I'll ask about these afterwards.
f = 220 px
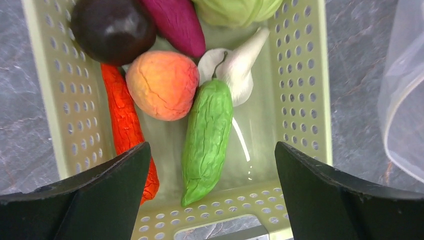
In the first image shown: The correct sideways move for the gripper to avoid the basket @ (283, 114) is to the left.
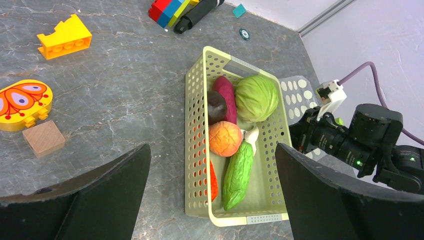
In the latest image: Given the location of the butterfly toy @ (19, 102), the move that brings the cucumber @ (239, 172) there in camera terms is 26.1 centimetres left, 11.3 centimetres up and 14.3 centimetres back.
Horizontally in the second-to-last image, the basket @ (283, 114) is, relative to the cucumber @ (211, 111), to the right.
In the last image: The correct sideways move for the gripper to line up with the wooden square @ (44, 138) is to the left.
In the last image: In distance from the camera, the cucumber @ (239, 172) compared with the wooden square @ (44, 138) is farther.
